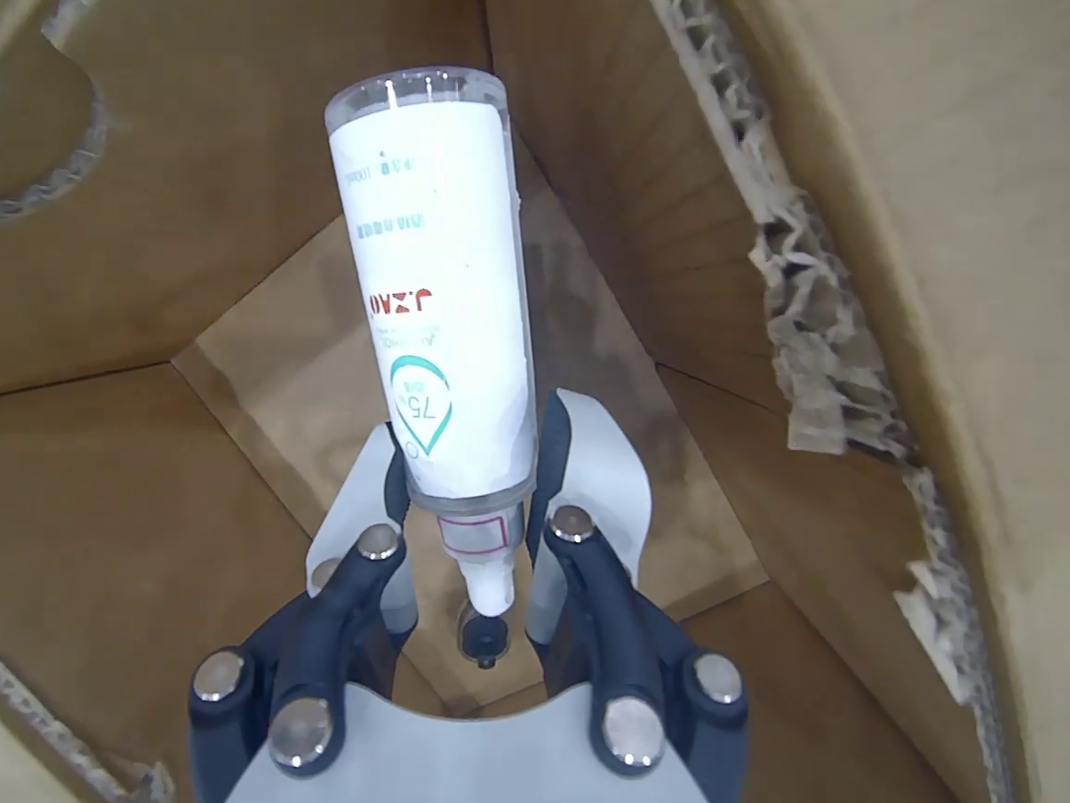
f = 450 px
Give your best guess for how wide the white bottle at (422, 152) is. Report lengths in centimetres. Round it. 3 cm
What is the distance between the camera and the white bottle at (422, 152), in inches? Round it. 3 in
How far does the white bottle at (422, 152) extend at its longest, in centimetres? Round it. 13 cm
